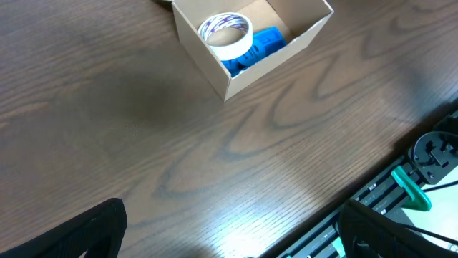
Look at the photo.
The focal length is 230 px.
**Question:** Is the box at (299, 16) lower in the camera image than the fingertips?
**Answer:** No.

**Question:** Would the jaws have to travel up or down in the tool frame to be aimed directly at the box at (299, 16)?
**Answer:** Up.

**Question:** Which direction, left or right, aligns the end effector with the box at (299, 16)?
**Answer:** Right.

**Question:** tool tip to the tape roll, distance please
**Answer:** Roughly 15.0 inches.

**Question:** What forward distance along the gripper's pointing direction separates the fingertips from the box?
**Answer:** Roughly 14.5 inches.

